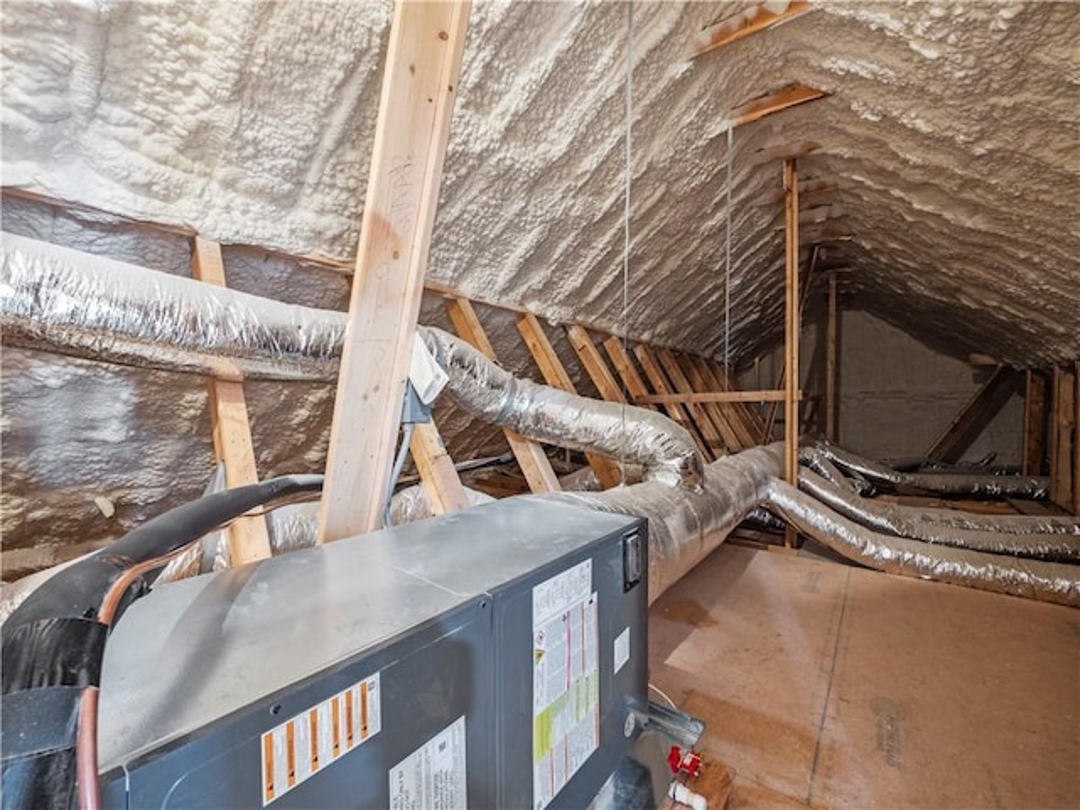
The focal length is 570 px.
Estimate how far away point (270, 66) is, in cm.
155.4
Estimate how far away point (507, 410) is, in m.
2.221
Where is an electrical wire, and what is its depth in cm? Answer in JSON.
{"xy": [397, 471], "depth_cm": 154.0}
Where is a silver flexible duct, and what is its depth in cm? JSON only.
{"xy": [934, 530], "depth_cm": 293.6}
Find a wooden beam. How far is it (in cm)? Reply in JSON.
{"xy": [790, 333], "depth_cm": 317.3}
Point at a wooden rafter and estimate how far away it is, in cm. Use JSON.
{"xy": [232, 429], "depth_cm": 162.2}
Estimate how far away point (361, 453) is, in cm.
143.4
